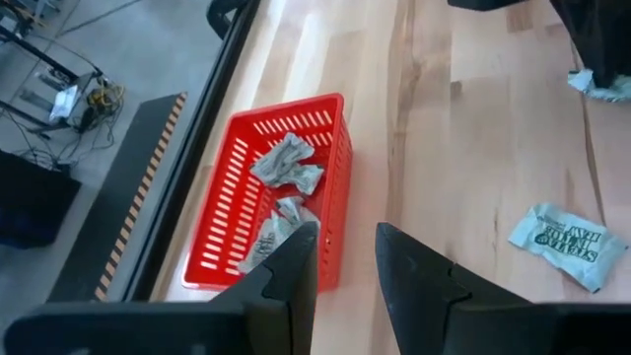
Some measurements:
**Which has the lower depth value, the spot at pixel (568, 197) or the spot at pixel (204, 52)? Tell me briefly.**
The spot at pixel (568, 197) is the nearer one.

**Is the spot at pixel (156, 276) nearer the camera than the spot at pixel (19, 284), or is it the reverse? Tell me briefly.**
The spot at pixel (156, 276).

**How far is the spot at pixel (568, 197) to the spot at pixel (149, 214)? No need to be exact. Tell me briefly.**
Just about 75 inches.

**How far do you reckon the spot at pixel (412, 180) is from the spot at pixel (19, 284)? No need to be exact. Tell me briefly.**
Estimated: 105 inches.

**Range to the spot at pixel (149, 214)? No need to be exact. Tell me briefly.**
Roughly 69 inches from the viewpoint.

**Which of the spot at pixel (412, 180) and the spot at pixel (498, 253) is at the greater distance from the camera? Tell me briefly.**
Probably the spot at pixel (412, 180).

